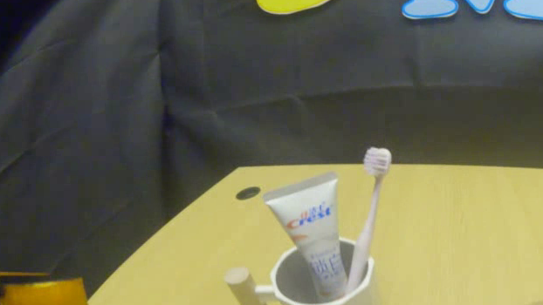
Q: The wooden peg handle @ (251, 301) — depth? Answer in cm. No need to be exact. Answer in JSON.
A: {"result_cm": 19}
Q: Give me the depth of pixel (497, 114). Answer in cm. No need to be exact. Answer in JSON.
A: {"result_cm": 40}
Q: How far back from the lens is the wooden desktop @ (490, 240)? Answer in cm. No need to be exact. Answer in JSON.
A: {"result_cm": 24}
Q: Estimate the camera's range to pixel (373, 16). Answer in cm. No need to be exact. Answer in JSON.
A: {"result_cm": 49}
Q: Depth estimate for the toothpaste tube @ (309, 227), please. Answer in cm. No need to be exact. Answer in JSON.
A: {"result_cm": 15}
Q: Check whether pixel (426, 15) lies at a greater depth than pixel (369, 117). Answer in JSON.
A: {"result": false}
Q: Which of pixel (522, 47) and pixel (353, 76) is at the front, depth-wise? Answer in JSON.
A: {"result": "pixel (522, 47)"}
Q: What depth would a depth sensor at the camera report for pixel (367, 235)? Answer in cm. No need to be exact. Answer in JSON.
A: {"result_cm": 16}
